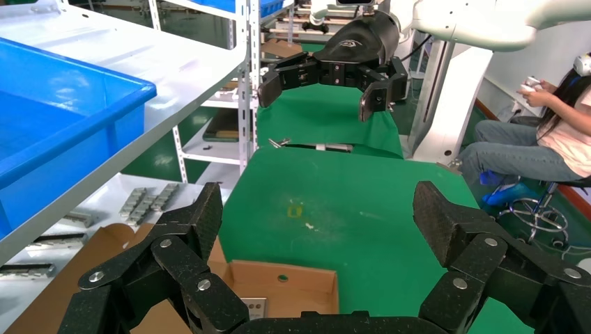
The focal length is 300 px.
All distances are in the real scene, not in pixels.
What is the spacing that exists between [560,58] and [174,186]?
2.90m

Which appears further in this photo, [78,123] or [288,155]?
[288,155]

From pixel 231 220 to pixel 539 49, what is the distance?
3099 mm

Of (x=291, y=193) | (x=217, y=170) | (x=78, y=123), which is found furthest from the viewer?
(x=217, y=170)

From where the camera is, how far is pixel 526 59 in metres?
2.67

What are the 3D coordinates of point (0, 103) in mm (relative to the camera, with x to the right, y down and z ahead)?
(-378, -86, 385)

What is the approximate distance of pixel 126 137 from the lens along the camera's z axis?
34.4 centimetres

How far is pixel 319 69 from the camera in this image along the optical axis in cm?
34.0

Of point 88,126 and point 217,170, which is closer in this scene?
point 88,126

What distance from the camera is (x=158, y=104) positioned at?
447mm

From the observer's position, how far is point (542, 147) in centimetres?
149.7

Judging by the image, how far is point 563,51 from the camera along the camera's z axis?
228.3cm

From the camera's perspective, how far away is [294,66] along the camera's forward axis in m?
0.33

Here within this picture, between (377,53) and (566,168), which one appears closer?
(377,53)

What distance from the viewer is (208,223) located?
134 mm

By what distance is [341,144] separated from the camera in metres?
1.32

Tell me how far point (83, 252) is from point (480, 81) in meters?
1.84

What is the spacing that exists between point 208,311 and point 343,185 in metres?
0.69

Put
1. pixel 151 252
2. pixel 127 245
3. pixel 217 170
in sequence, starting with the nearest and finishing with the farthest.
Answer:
pixel 151 252
pixel 127 245
pixel 217 170

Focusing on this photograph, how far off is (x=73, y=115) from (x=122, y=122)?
122mm

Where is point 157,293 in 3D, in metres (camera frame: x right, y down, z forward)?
(-0.048, 0.042, 0.104)

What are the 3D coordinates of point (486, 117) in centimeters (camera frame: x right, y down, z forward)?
(199.8, -55.6, 315.8)

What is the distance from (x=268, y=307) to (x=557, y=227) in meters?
1.99
